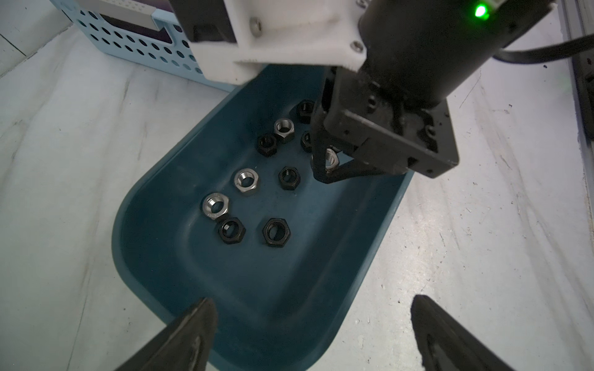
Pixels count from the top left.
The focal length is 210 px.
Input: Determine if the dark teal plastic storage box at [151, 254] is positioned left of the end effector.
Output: yep
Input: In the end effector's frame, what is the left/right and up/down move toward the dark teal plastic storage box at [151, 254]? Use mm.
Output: left by 110 millimetres / down by 21 millimetres
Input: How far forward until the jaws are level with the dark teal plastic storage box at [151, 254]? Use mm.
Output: about 51 millimetres
